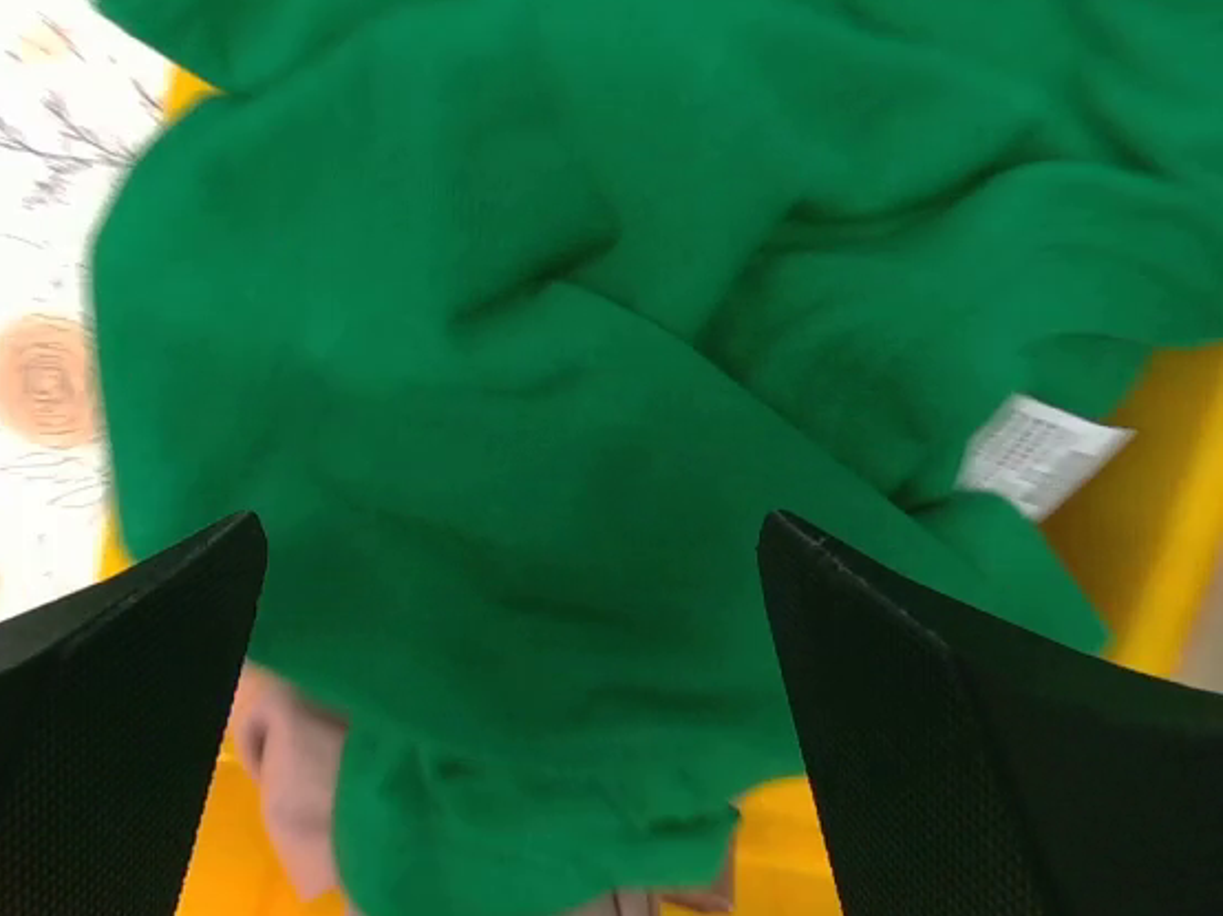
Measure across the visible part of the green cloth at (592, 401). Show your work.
Actual size ~ 21.3 cm
Edges: (104, 401), (1115, 401)
Size in pixels = 1115 - 104 = 1011 px
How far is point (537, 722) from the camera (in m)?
0.171
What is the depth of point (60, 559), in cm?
25.8
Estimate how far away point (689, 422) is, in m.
0.153
